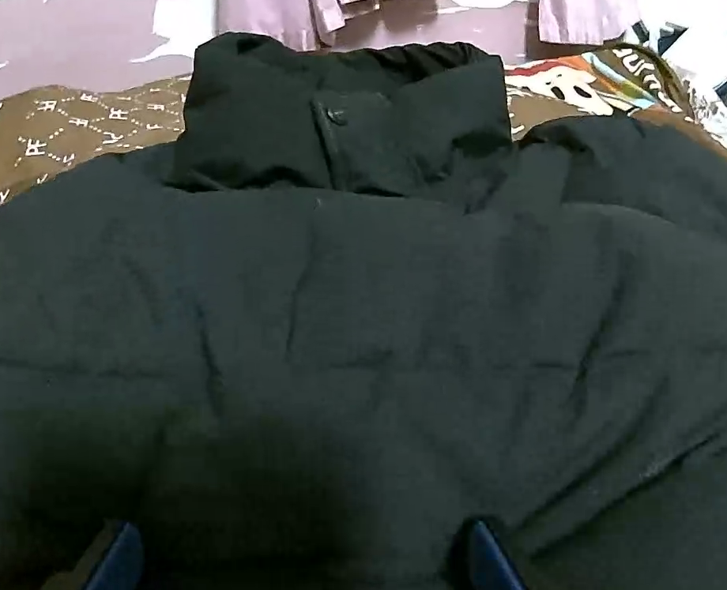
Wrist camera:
<question>Between the point at <172, 573> and the point at <434, 389>, which is further from where the shot was taken? Reply in plain English.</question>
<answer>Of the point at <434, 389> and the point at <172, 573>, the more remote from the camera is the point at <434, 389>.</answer>
<question>What distance is there between the point at <434, 389> and the point at <172, 573>? Roughly is fine. Reply in plain English.</question>
<answer>As the crow flies, the point at <434, 389> to the point at <172, 573> is 9 centimeters.</answer>
<question>What's the distance from my viewpoint to the point at <502, 20>? Roughly is fine. Reply in plain English.</question>
<answer>The distance between the lens and the point at <502, 20> is 104 centimeters.</answer>
<question>What's the depth to the point at <139, 473>? Roughly is fine. Reply in plain English.</question>
<answer>Looking through the camera, the point at <139, 473> is about 12 centimeters away.</answer>
<question>Which is farther from the spot the photo was taken from, the point at <126, 461> or the point at <427, 357>? Reply in plain English.</question>
<answer>Given the point at <126, 461> and the point at <427, 357>, the farther one from the lens is the point at <427, 357>.</answer>
<question>Using depth, how far is the point at <126, 461> from the point at <427, 357>? Roughly is fine. Reply in plain English.</question>
<answer>distance from the point at <126, 461> to the point at <427, 357> is roughly 9 centimeters</answer>
<question>What's the camera's distance to the point at <478, 424>? Roughly is fine. Reply in plain English.</question>
<answer>In this image, the depth of the point at <478, 424> is roughly 13 centimeters.</answer>
<question>For the log: distance between the point at <502, 20> and the point at <478, 424>? Roughly is fine. Reply in plain English.</question>
<answer>The estimated distance from the point at <478, 424> to the point at <502, 20> is 121 centimeters.</answer>
